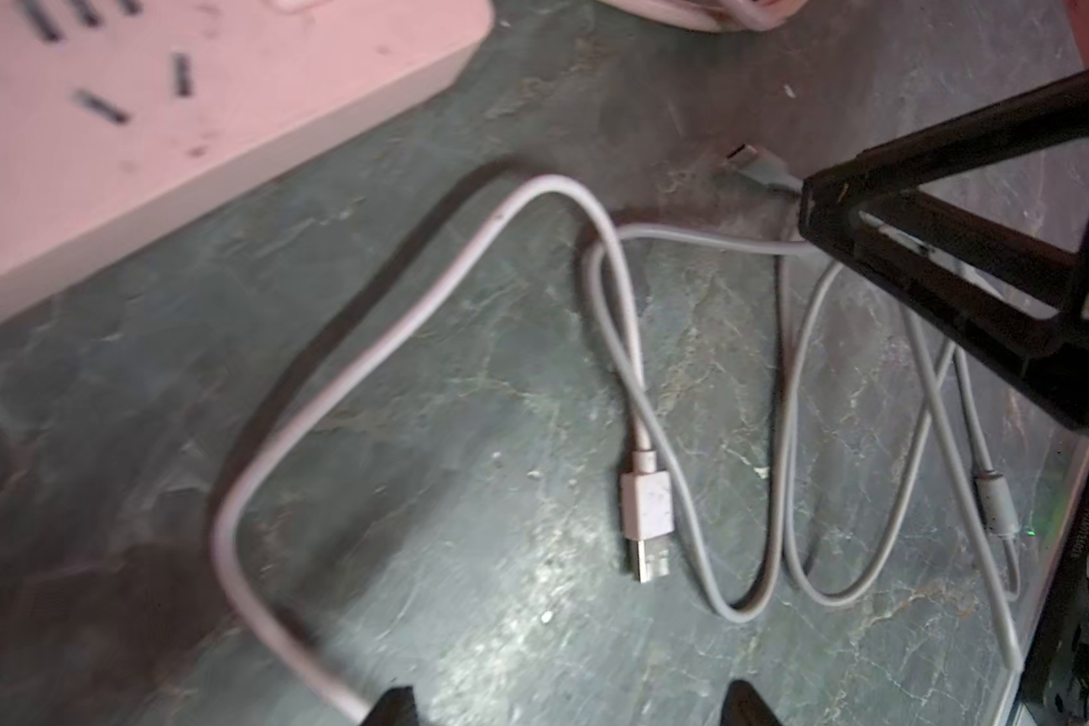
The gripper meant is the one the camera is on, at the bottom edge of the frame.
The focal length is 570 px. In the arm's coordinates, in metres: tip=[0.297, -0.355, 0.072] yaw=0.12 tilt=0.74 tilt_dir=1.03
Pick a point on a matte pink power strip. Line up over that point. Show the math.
Matte pink power strip: at (29, 67)
Where the gripper would land: (455, 618)
Offset right in the picture ≈ -0.081 m
Offset up in the picture ≈ 0.097 m
Picture right, in the arm's axes = (cos(yaw), sin(yaw)) = (cos(0.12), sin(0.12)) = (0.993, 0.120)
Picture up, in the arm's axes = (-sin(yaw), cos(yaw)) = (-0.120, 0.993)
Move = offset right · picture right + offset up · picture up = -0.081 · (0.993, 0.120) + 0.097 · (-0.120, 0.993) = (-0.092, 0.087) m
Goal = tip + move = (0.297, -0.355) + (-0.092, 0.087) = (0.205, -0.268) m
Length of the move = √((-0.092)² + 0.087²) = 0.127 m
Lined up before the move (within 0.02 m)? 0.127 ≥ 0.02, so no
